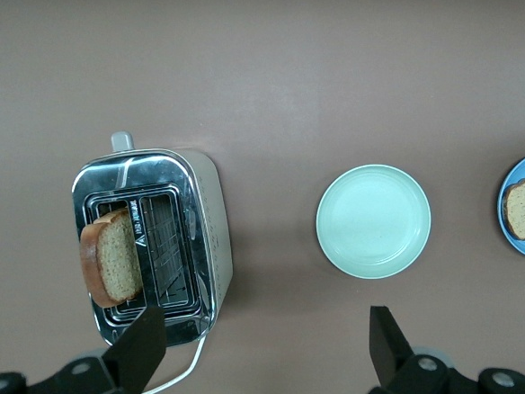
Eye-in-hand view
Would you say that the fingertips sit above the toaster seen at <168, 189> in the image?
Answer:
No.
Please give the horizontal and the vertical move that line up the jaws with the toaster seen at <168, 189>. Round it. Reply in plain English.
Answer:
Go 14 cm to the left and 3 cm up.
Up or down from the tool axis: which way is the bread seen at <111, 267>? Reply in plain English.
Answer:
For pointing at the bread seen at <111, 267>, the required vertical shift in the gripper's frame is down.
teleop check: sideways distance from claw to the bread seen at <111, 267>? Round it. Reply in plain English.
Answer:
About 19 cm to the left.
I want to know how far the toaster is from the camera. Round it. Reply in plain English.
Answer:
Depth: 41 cm.
